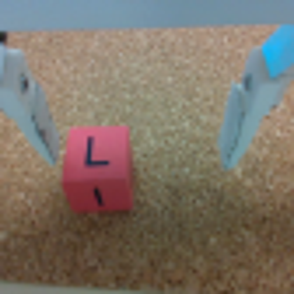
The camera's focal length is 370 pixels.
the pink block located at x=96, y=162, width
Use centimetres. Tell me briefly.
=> For the pink block located at x=96, y=162, the width is 3.4 cm.
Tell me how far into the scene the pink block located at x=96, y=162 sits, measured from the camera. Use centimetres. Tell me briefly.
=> The z-distance from the camera to the pink block located at x=96, y=162 is 18.6 cm.
